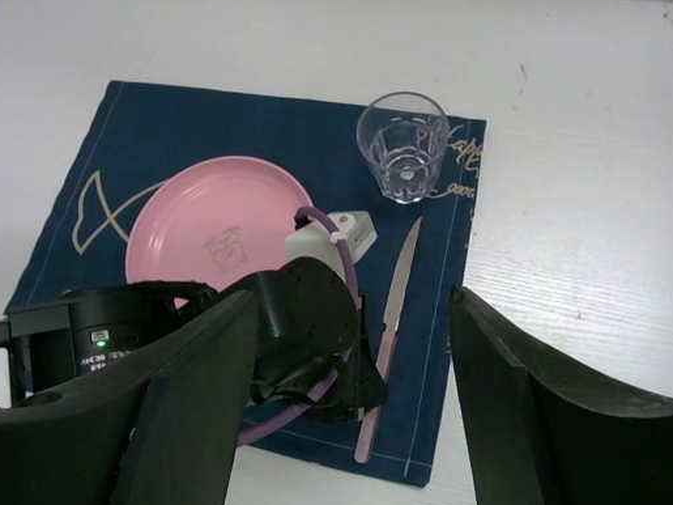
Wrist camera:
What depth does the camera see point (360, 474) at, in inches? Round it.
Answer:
Its depth is about 18 in.
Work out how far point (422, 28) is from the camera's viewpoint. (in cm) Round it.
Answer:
Somewhere near 60 cm.
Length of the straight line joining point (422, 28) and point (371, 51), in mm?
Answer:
Close to 68 mm.
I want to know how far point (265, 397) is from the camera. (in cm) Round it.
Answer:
It's roughly 30 cm from the lens.
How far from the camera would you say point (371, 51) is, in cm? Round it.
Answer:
60 cm from the camera.
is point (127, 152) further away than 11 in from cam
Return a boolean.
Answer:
true
